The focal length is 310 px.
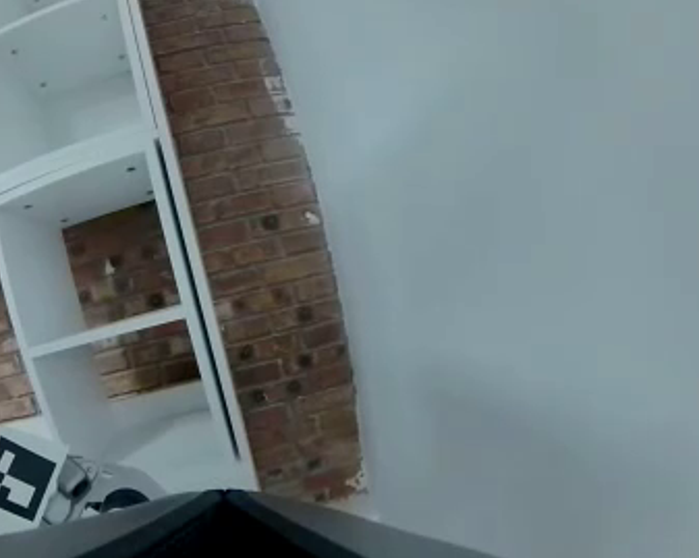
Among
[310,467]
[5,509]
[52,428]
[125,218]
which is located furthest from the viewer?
[310,467]

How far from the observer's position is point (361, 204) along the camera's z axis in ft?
2.022

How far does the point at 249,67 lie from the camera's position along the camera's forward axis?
0.724 metres

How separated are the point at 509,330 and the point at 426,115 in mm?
277

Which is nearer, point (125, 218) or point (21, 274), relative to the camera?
point (21, 274)

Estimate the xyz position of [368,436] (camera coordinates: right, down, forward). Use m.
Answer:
(0.068, 0.408, 0.787)

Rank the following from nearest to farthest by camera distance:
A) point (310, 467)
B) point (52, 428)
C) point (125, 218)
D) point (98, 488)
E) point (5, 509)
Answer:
point (5, 509) → point (98, 488) → point (52, 428) → point (125, 218) → point (310, 467)

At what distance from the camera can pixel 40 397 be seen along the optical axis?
0.280 metres

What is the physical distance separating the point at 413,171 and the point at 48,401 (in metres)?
0.639

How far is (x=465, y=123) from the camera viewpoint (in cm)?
36.4

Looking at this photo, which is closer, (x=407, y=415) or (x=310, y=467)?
(x=407, y=415)

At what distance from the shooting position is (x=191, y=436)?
1.553 ft

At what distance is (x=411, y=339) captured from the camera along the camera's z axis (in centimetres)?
55.7

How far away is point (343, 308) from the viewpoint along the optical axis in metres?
0.796

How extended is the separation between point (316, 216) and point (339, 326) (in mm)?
277

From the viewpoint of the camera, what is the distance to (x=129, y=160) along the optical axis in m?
0.365

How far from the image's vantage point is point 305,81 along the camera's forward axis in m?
0.666

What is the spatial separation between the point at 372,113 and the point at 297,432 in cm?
72.7

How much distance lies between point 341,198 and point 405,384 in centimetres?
39.2

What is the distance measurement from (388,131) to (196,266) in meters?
0.350

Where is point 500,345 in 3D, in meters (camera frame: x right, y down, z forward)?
(0.184, 0.072, 0.384)

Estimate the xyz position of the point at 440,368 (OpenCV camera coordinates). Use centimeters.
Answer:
(14.6, 13.3, 49.6)

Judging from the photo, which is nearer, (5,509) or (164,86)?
(5,509)
